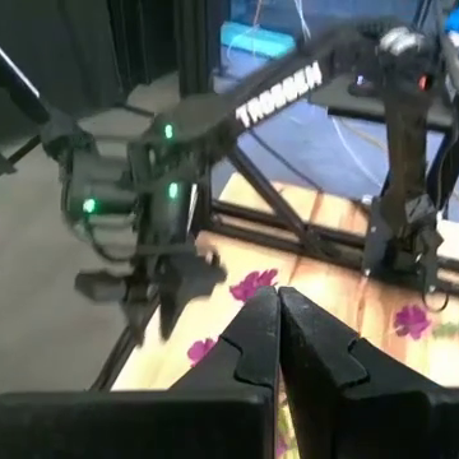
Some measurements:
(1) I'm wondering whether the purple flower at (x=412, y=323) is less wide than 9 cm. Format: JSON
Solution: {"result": true}
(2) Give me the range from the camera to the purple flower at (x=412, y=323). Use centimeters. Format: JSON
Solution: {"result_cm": 64.6}
